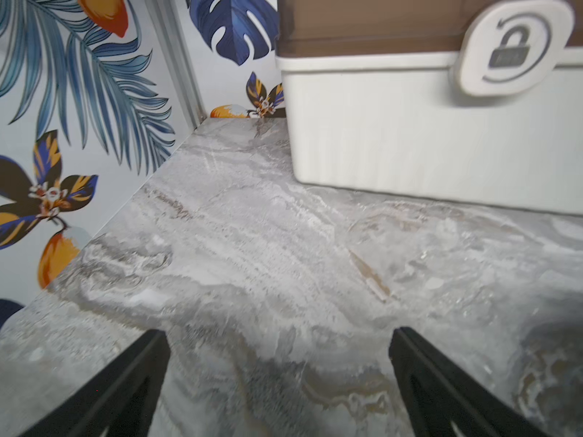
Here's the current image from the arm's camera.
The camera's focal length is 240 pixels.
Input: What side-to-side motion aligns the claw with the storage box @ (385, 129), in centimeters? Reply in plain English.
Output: Taken left-right from the claw, the storage box @ (385, 129) is located 9.3 cm to the right.
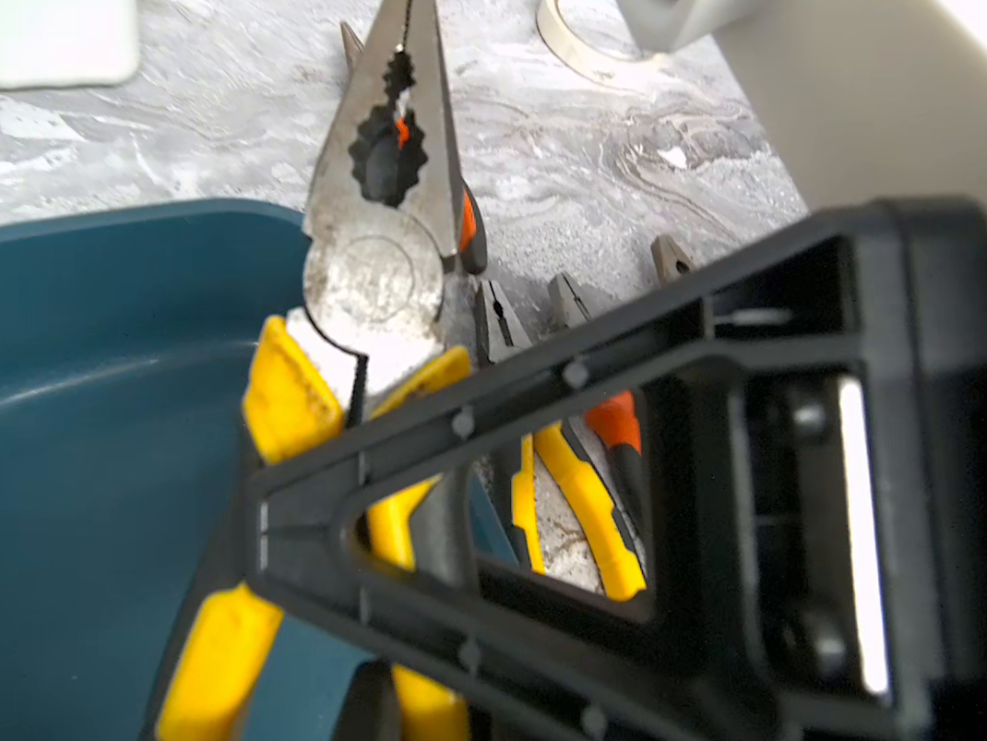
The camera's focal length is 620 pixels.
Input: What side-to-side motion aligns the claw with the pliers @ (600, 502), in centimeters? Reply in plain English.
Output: Taken left-right from the claw, the pliers @ (600, 502) is located 5.9 cm to the right.
